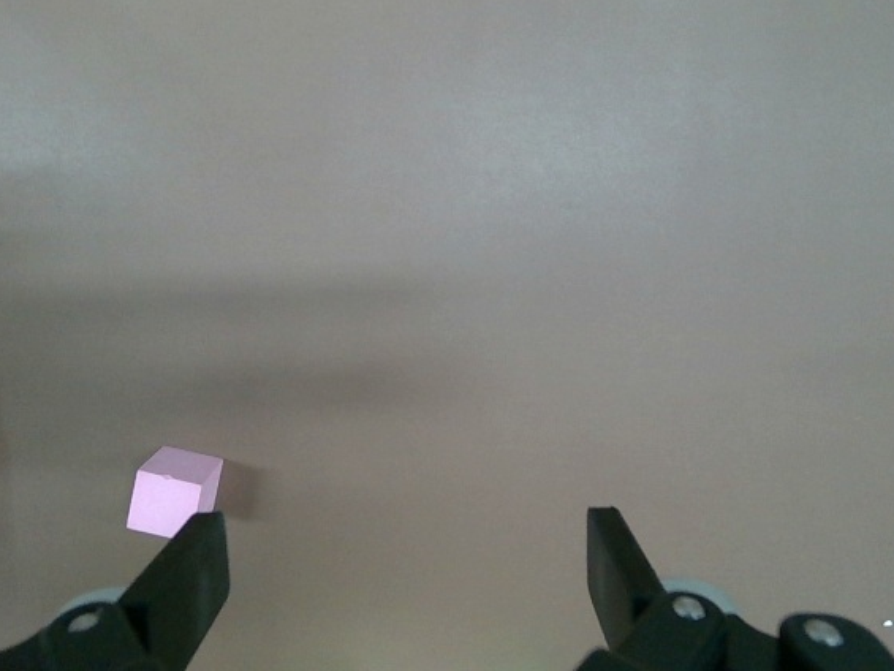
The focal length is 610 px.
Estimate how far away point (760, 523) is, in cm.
63.4
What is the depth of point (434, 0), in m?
0.553
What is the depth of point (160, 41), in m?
0.560
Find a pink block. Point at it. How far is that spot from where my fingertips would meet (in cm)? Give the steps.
Where the fingertips would meet: pixel (409, 516), depth ≈ 16.4 cm
Pink block: pixel (178, 481), depth ≈ 56.3 cm
Forward = object depth - fingertip depth = 56.3 - 16.4 = 39.9 cm
Right of the fingertips ≈ -24.1 cm
Down from the fingertips ≈ 11.4 cm
Total distance = sqrt(forward^2 + right^2 + down^2) = sqrt(39.9^2 + (-24.1)^2 + 11.4^2) = 48.0 cm
